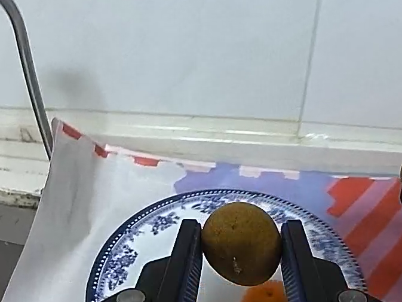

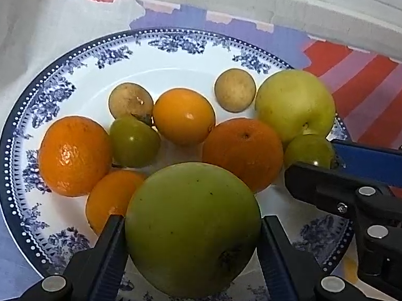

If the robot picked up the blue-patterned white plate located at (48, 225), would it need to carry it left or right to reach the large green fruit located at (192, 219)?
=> right
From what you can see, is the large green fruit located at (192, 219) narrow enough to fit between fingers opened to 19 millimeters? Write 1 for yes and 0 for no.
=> 0
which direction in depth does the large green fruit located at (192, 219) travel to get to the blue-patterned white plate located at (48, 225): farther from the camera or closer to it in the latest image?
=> farther
